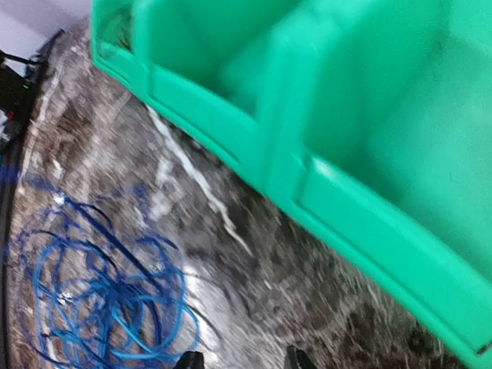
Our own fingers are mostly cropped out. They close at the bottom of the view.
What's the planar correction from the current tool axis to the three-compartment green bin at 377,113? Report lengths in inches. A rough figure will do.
The gripper should go 3 inches right and 3 inches up.

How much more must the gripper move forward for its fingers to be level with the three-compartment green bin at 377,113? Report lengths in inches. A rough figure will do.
The three-compartment green bin at 377,113: 3 inches.

